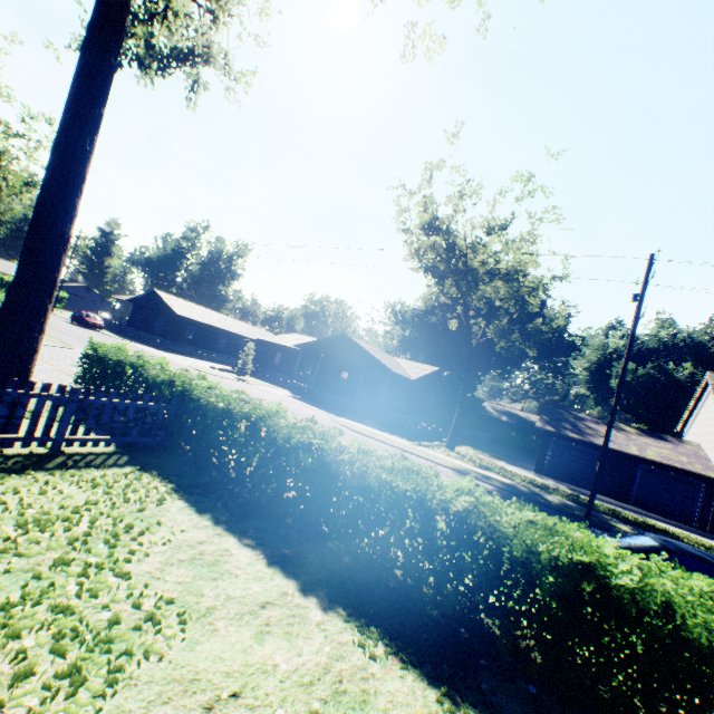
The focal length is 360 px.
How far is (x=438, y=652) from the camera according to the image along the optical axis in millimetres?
4406

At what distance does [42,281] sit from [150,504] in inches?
175

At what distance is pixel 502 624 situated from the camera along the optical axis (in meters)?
4.50

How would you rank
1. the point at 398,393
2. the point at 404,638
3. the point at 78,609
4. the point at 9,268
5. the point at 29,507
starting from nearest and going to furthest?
the point at 78,609 < the point at 404,638 < the point at 29,507 < the point at 398,393 < the point at 9,268

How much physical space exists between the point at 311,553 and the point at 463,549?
2.49 m

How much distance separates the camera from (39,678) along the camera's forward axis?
9.11 feet

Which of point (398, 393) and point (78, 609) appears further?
point (398, 393)

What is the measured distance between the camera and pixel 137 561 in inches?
176

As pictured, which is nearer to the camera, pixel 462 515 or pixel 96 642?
pixel 96 642

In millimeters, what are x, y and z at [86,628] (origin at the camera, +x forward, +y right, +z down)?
(3348, -2537, 2547)

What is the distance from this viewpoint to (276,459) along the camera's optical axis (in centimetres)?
692

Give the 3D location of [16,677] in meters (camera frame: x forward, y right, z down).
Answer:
(2.70, -2.58, 2.43)

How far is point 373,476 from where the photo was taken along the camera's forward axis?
5.84 metres

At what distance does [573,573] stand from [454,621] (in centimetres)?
192

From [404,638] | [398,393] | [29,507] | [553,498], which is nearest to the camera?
[404,638]

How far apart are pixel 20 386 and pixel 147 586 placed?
4.85 meters

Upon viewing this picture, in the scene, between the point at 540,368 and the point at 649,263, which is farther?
the point at 540,368

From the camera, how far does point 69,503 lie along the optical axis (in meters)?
5.27

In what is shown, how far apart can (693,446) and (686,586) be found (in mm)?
31018

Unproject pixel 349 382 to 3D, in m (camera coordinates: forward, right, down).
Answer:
(37.84, -0.77, 2.66)

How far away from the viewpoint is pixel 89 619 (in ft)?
11.3

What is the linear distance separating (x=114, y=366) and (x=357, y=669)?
1041 centimetres

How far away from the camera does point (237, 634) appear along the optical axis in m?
3.80
